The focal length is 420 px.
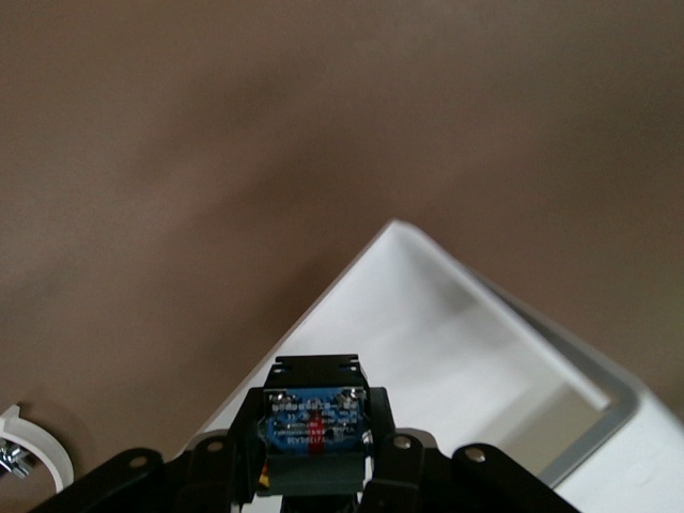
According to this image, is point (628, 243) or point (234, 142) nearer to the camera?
point (234, 142)

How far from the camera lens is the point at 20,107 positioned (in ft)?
1.30

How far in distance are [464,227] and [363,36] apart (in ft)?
0.74

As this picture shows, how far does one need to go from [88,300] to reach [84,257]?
5.0cm

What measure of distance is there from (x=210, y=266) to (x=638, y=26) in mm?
515

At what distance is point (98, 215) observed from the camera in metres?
0.43

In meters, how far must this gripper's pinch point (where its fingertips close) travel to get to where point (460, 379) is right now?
0.13

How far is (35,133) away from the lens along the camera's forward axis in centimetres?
40.3

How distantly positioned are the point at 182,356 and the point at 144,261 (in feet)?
0.39

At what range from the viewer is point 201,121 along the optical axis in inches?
16.28

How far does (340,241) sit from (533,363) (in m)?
0.25

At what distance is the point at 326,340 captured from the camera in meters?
0.25

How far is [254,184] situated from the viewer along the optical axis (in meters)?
0.43

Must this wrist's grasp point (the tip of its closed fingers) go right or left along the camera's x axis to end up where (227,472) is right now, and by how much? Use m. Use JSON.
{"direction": "left", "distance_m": 0.018}

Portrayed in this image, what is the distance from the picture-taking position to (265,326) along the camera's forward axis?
47.5cm

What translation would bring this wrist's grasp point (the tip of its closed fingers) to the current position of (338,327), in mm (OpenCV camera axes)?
(7, -18, 85)

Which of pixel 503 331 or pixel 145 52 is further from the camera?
pixel 145 52

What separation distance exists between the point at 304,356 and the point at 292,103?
1.064 feet

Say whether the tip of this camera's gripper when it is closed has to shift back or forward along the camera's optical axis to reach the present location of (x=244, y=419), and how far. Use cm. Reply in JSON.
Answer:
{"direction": "back", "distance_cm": 3.0}

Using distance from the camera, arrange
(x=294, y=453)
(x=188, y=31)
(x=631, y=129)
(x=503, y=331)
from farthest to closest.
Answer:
(x=631, y=129) → (x=188, y=31) → (x=503, y=331) → (x=294, y=453)

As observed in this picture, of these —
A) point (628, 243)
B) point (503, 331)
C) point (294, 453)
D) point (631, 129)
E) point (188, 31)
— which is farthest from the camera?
point (628, 243)

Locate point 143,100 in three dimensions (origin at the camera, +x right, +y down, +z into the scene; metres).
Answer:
(-0.198, -0.155, 0.404)

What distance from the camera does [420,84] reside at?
0.42 m

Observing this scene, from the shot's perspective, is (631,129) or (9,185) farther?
(631,129)

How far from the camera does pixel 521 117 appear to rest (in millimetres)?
438

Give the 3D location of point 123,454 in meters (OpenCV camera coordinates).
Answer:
(-0.058, 0.052, 0.108)

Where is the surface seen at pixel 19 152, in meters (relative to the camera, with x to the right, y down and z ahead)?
(-0.322, -0.105, 0.406)
